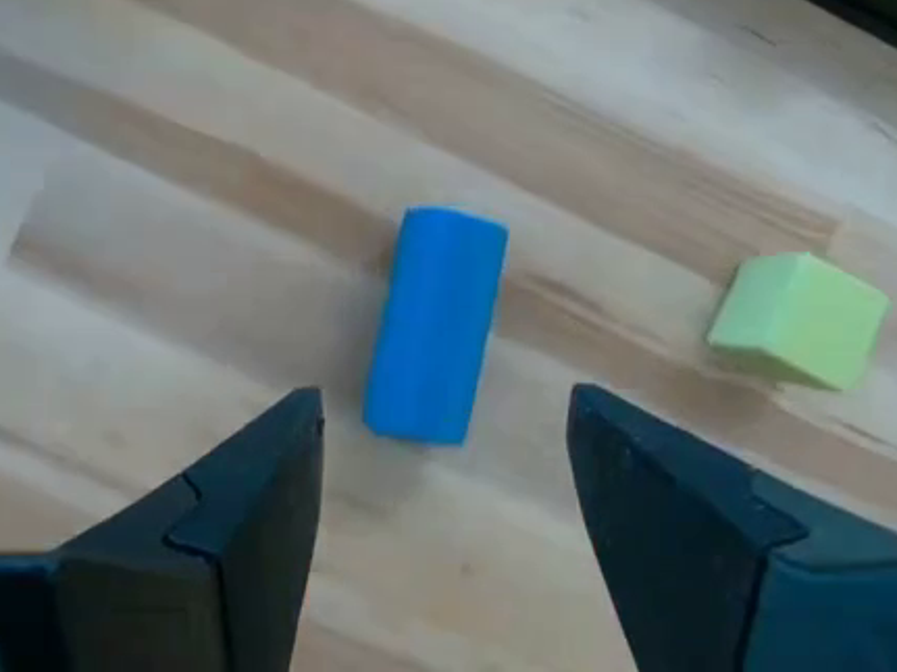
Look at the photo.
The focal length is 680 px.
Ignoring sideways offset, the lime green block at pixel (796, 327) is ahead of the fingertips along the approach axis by 8 centimetres.
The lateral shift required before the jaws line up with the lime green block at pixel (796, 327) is 10 centimetres to the right.
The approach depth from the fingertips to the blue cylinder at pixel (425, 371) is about 7 centimetres.
